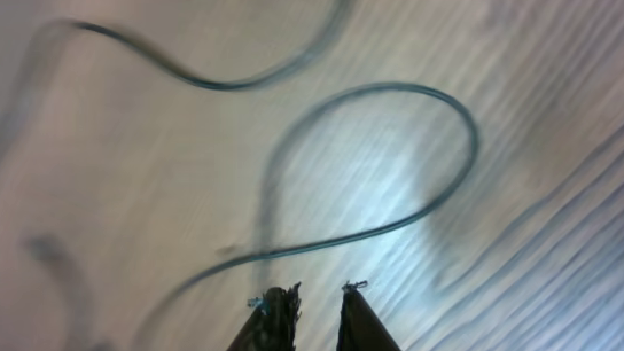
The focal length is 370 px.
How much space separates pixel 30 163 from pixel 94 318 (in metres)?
0.146

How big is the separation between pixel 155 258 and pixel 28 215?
0.145 m

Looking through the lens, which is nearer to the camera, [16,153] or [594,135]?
[594,135]

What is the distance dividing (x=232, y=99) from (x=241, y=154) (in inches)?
1.48

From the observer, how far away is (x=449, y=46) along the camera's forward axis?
200 mm

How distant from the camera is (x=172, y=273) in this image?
0.923ft

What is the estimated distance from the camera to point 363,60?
218 millimetres

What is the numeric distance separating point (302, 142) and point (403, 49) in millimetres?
82

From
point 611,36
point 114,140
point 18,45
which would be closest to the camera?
point 611,36

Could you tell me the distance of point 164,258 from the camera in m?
0.283

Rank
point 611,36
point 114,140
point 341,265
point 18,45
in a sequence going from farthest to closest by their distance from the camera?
point 18,45 > point 114,140 > point 341,265 > point 611,36

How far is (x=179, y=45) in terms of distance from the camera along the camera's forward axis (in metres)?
0.264

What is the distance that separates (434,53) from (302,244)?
140mm

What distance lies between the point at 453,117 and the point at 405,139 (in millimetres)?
29

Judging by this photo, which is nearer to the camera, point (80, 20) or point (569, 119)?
point (569, 119)

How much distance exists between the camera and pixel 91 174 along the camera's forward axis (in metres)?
0.304

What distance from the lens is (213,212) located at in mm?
264

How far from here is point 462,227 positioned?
0.672 feet

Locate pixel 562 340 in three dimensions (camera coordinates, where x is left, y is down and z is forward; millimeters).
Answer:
(-132, 86, 191)

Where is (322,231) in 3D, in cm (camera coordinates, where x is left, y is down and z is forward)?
(-0.7, 3.5, 23.5)

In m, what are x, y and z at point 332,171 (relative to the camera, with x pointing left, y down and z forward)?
(-0.013, -0.003, 0.230)

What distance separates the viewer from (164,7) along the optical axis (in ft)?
0.875
